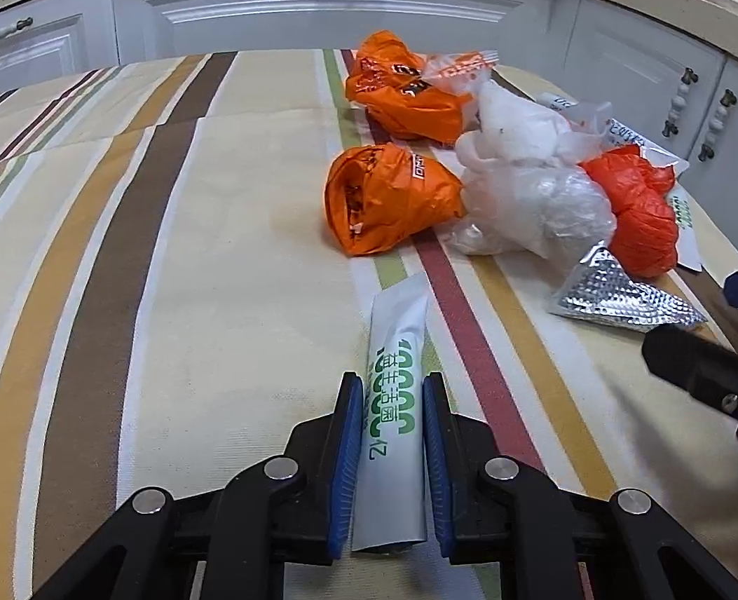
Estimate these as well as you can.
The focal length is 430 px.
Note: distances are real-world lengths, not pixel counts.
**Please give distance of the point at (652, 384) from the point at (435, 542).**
10.4 cm

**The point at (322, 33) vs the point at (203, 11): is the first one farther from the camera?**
yes

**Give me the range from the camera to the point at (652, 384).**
13.9 cm

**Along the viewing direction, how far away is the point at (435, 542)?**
10.2 cm

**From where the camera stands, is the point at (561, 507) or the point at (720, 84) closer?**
the point at (561, 507)

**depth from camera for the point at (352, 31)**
62.1 cm

